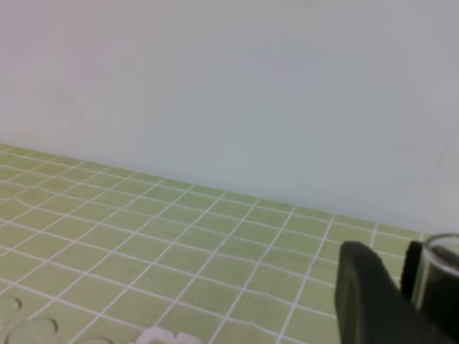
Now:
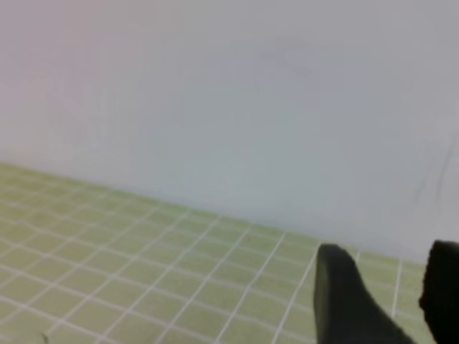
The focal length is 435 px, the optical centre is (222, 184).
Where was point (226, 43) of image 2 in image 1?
out of view
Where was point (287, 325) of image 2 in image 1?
[303, 300]
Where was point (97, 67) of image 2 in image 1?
[91, 33]
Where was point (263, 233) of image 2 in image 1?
[272, 208]
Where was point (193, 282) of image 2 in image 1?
[199, 257]
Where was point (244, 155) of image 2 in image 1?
[251, 123]
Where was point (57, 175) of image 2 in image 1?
[53, 153]
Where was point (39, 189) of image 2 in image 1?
[34, 167]
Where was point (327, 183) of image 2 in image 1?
[341, 150]
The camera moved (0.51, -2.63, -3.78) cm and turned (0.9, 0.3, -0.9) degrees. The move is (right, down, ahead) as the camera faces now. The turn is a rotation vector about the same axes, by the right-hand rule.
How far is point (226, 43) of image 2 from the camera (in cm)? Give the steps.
Match in image 1: out of view, so can't triangulate
Depth by eye ≈ 51.8 cm
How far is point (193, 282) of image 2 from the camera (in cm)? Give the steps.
Match in image 1: (199, 257)
Lens distortion: small
Without the rotation = (199, 257) rotated by (-0.9, -0.3, 0.9) degrees = (195, 264)
Shift in y = 264 - 282 = -18 px
Pixels from centre = 264 - 184 = 80 px
Depth = (focal length * move down - pixels from centre * move ahead) / shift = (435 * (-2.63) - 80 * (-3.78)) / (-18) = (-1144.05 - (-302.4)) / (-18) = -841.65 / (-18) = 46.8 cm
